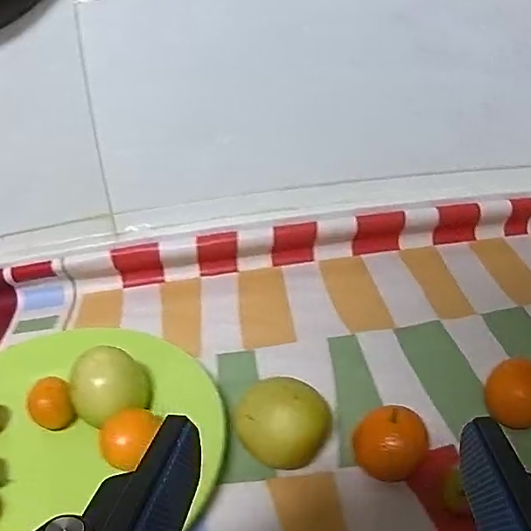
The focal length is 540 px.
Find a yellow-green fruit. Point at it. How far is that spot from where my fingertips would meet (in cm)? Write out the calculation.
Where the fingertips would meet: pixel (328, 429), depth: about 13.1 cm
Yellow-green fruit: pixel (280, 415), depth: about 26.3 cm
Forward = object depth - fingertip depth = 26.3 - 13.1 = 13.2 cm
Right of the fingertips: about -2.4 cm
Down from the fingertips: about 2.8 cm
Distance = sqrt(forward^2 + right^2 + down^2) = sqrt(13.2^2 + (-2.4)^2 + 2.8^2) = 13.7 cm
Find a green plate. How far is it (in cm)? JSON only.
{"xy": [56, 474], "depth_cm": 27.0}
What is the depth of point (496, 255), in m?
0.470
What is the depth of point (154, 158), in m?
0.418
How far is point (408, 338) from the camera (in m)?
0.376
